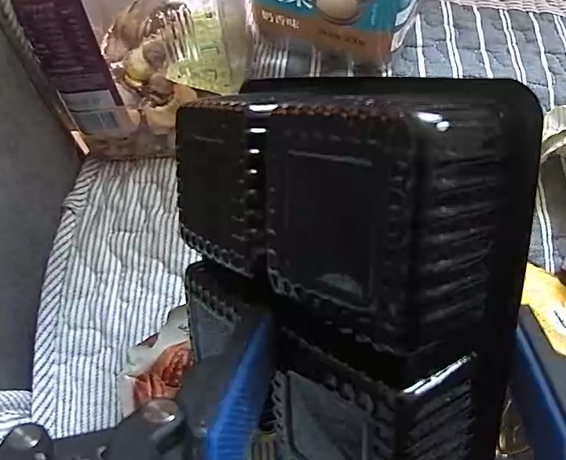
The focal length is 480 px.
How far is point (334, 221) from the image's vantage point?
9.4 cm

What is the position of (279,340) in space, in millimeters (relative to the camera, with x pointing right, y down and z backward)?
(-1, 26, -113)

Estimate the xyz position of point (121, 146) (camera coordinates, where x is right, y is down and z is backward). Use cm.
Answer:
(-8.7, -4.2, -24.3)

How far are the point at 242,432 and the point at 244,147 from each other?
2.45 inches

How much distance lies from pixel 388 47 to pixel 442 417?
0.697ft

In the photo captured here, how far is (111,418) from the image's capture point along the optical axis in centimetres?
20.5

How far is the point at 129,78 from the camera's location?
0.680 feet

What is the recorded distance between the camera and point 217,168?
119 millimetres

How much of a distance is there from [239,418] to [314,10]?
8.35 inches

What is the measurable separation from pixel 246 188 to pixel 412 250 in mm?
45

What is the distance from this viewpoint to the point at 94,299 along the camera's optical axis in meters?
0.224

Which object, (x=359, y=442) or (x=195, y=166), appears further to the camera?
(x=195, y=166)

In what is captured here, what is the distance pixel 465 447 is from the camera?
96 mm

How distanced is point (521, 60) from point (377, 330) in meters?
0.256

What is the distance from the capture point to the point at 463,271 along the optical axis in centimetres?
8.4

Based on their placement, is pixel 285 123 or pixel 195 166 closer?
pixel 285 123

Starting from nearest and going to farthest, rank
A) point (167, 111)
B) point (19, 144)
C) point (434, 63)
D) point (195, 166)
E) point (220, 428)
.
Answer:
1. point (220, 428)
2. point (195, 166)
3. point (19, 144)
4. point (167, 111)
5. point (434, 63)

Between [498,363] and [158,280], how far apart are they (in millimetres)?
174

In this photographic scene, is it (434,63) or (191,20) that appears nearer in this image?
(191,20)

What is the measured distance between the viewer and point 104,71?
193 mm

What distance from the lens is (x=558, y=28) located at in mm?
277

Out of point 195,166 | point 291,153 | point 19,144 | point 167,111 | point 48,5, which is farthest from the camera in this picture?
point 167,111

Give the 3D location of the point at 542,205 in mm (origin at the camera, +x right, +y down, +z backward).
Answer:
(142, -12, -239)
